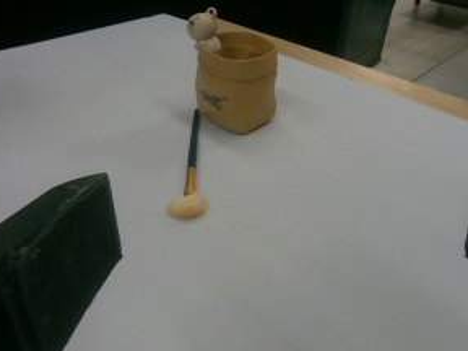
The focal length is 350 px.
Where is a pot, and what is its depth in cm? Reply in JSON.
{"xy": [238, 80], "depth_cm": 31.9}
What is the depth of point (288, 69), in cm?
48.8
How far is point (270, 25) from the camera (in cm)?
164.9
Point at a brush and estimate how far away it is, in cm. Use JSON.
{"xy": [189, 166], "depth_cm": 30.8}
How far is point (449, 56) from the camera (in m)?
2.501
